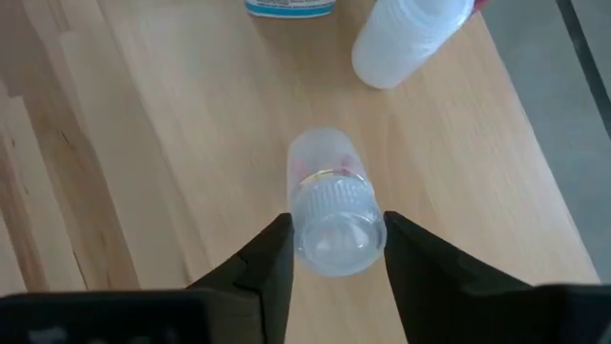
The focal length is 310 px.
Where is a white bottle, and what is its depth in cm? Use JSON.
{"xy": [338, 219], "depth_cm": 9.4}
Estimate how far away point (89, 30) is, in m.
0.285
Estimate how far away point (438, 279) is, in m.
0.064
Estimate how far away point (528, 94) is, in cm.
114.6
